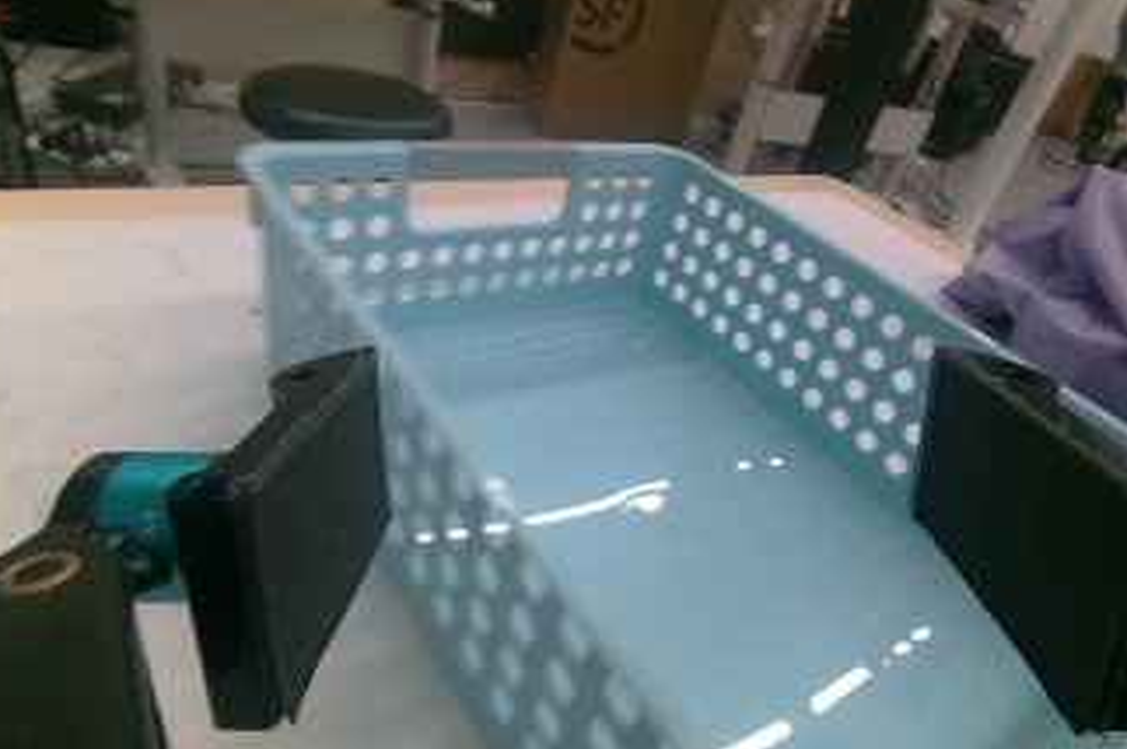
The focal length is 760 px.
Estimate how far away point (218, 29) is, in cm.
158.0
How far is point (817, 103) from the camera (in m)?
2.243
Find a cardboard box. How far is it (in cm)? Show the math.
Position in the image: (631, 15)
Opposite edges: (539, 49), (706, 56)
Size in the image = sqrt((706 - 539)**2 + (56 - 49)**2) = 167 px
Actual size ~ 56.5 cm
Distance = focal length * actual size / size in the image = 760 * 56.5 / 167 = 257.1 cm
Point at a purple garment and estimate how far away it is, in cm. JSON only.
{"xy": [1093, 274], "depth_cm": 42.4}
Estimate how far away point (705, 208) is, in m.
0.357
